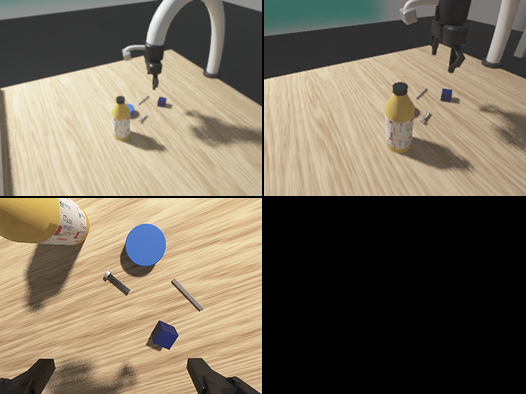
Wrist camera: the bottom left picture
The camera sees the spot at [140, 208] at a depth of 23 cm.
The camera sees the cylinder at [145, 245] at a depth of 22 cm.
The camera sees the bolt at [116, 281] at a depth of 25 cm.
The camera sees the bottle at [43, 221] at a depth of 13 cm.
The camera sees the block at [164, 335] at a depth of 26 cm.
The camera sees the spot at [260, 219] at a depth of 23 cm.
